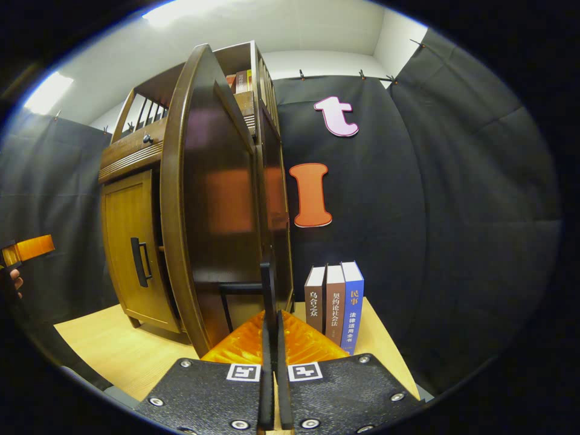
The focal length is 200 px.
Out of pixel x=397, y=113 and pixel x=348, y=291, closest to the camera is pixel x=348, y=291.
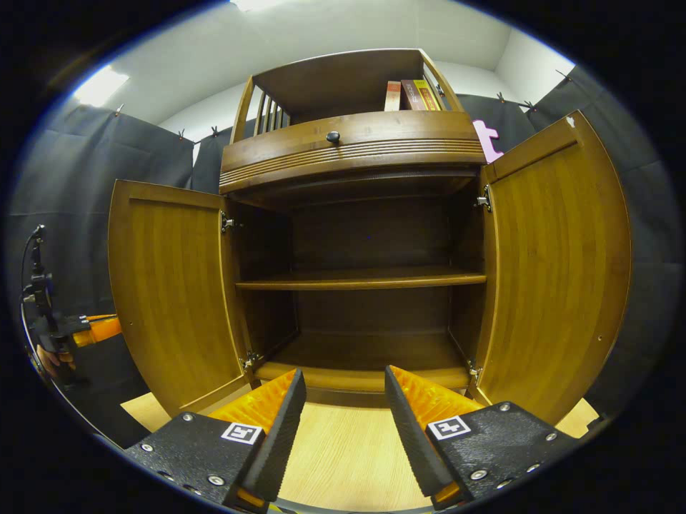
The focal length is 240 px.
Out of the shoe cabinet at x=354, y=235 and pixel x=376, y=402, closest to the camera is pixel x=376, y=402.
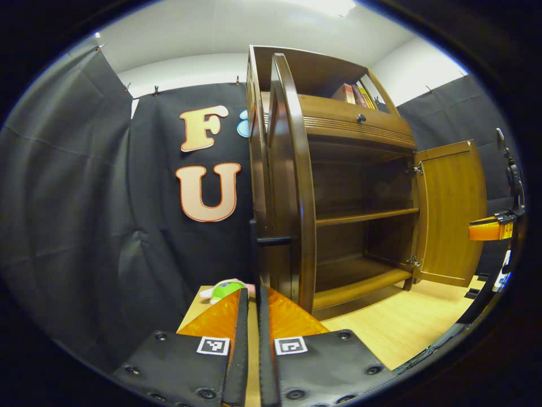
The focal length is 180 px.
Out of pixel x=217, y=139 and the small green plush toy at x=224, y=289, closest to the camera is the small green plush toy at x=224, y=289.
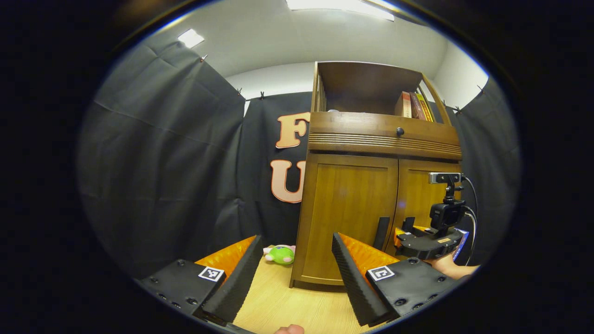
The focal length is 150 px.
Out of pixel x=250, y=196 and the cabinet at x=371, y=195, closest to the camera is the cabinet at x=371, y=195.
